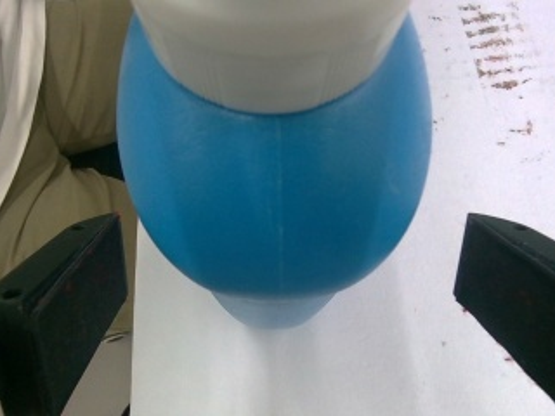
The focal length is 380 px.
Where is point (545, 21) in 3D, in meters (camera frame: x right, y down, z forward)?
(0.186, -0.130, 0.273)

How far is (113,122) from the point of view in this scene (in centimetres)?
42.4

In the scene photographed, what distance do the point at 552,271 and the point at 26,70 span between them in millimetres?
423

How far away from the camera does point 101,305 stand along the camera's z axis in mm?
81

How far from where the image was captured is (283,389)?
0.192 metres

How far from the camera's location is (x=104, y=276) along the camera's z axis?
0.271ft

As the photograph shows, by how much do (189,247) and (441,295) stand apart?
189 millimetres

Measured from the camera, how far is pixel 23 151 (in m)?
0.324

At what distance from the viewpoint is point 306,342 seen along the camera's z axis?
0.200m

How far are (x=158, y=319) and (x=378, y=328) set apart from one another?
0.388 feet

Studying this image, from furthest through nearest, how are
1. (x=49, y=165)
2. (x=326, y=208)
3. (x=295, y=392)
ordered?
(x=49, y=165) > (x=295, y=392) > (x=326, y=208)

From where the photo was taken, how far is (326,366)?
0.644ft

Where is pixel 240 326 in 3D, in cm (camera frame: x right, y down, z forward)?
(-2.0, 6.4, 20.1)

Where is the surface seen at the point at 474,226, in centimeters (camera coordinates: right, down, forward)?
(4.6, 0.4, 9.1)

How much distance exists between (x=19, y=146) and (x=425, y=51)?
1.125 feet

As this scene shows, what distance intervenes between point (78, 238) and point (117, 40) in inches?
15.60

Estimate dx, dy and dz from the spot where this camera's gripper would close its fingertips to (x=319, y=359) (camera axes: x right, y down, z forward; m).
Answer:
(0.020, 0.071, 0.085)

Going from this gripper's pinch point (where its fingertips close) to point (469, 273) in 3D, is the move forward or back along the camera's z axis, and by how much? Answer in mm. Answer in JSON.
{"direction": "back", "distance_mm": 19}

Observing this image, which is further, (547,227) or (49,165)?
(49,165)

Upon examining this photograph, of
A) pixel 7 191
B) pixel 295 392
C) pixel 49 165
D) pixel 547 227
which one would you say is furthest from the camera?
pixel 49 165

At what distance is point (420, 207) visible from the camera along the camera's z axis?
0.226m

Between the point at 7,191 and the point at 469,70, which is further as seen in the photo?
the point at 7,191

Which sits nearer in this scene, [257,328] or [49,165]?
[257,328]

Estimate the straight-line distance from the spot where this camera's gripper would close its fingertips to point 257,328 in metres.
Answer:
0.103

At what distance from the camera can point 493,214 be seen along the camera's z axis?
0.742ft

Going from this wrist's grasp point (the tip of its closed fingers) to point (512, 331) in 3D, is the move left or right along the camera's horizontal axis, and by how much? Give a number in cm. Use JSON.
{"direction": "right", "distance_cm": 4.7}
